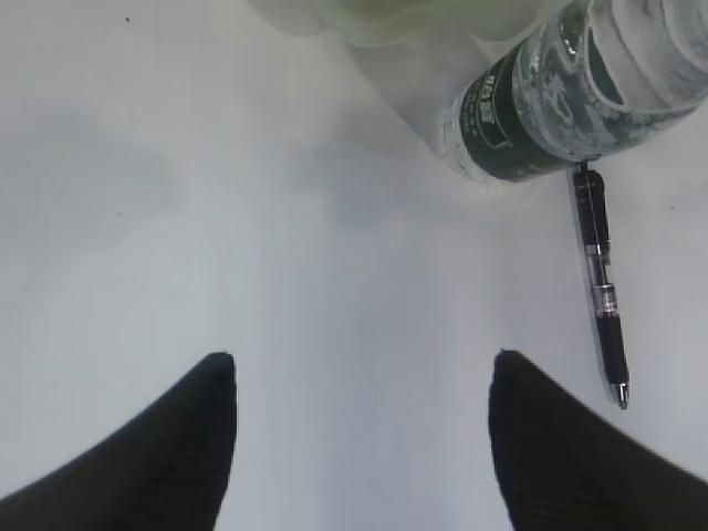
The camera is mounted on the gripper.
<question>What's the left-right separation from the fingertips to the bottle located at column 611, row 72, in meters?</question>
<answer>right: 0.077</answer>
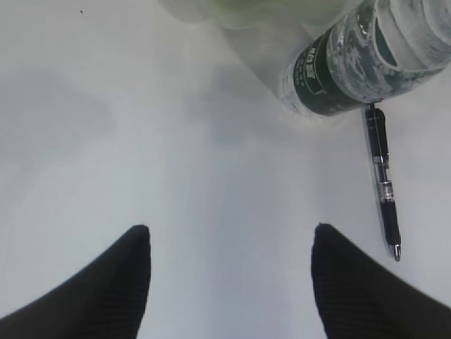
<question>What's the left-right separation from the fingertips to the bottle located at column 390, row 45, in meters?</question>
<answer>right: 0.077</answer>
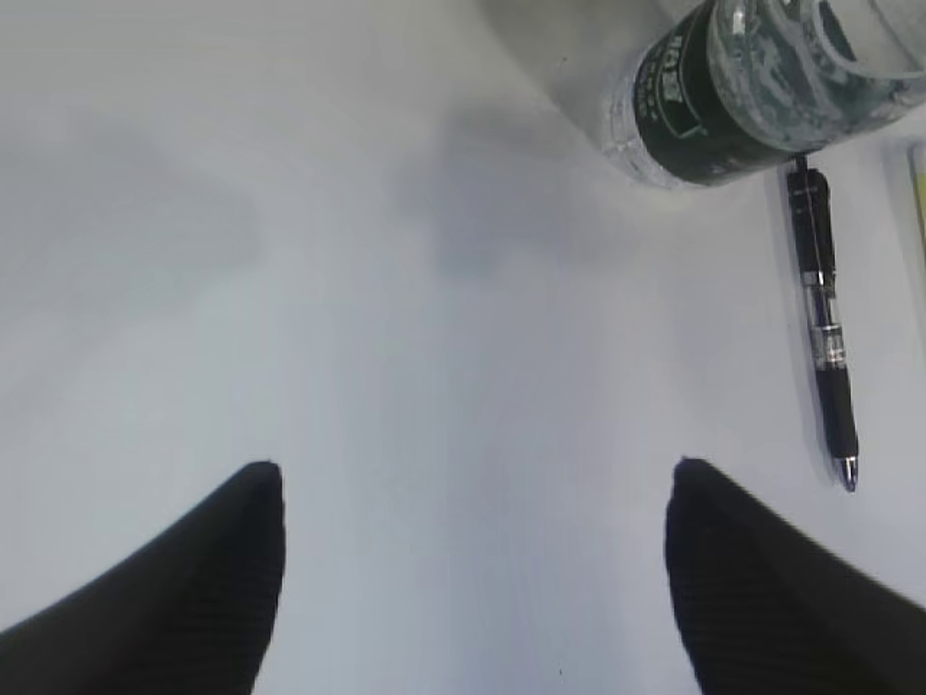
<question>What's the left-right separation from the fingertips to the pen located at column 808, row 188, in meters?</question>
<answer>right: 0.140</answer>
